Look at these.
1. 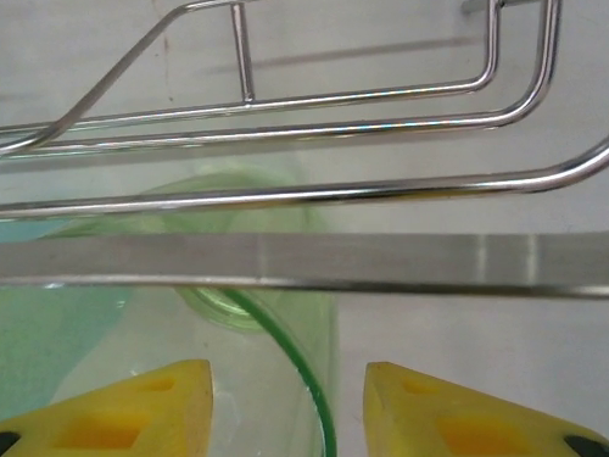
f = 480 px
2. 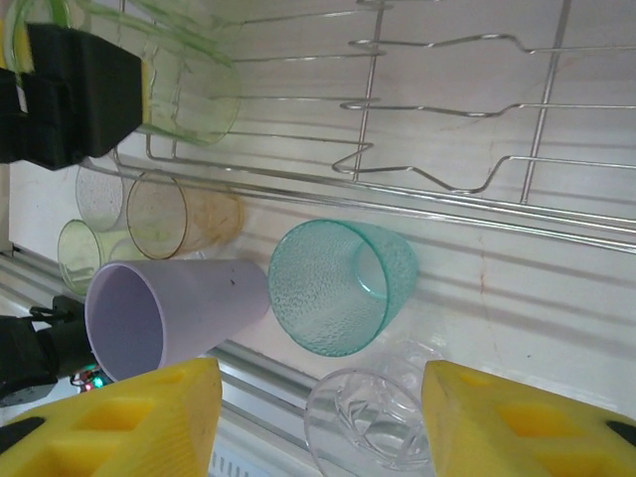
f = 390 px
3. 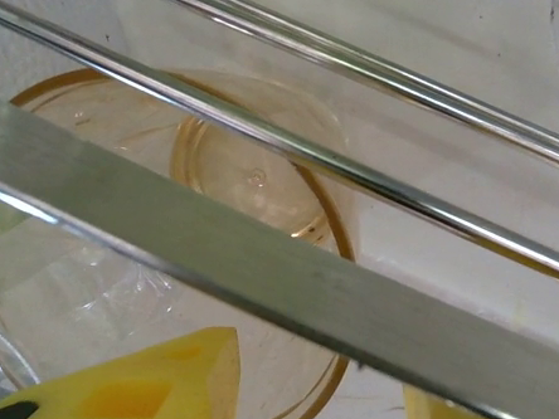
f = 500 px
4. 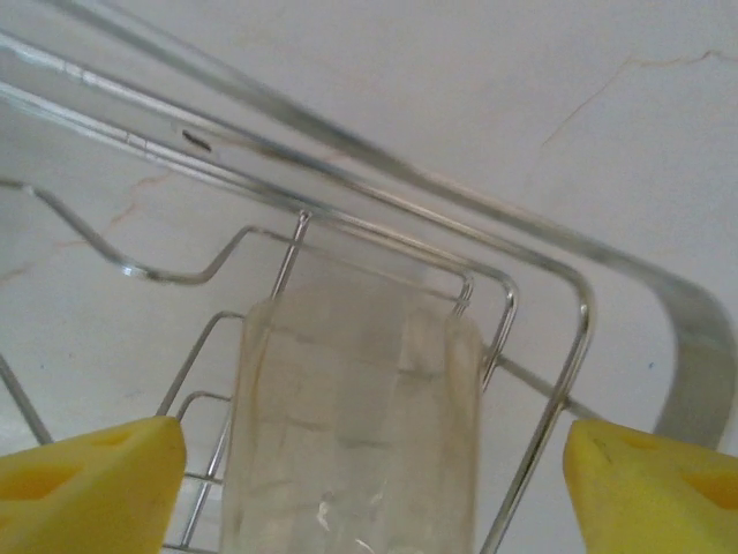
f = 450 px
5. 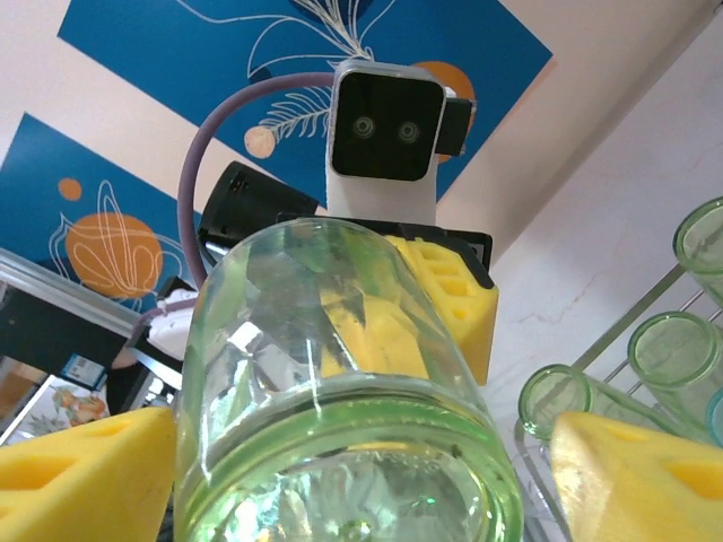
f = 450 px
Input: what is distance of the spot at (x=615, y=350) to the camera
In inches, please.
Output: ~18.7 inches
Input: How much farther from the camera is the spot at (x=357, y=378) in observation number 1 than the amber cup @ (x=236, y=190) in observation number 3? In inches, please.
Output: 1.2 inches
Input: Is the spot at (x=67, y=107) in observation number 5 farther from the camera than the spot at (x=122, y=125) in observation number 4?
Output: yes
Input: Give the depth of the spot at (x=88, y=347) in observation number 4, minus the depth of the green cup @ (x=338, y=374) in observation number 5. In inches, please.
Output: 3.6 inches
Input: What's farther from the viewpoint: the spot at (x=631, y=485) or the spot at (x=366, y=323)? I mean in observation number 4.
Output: the spot at (x=366, y=323)
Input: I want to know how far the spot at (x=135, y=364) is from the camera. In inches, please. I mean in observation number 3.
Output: ~3.1 inches
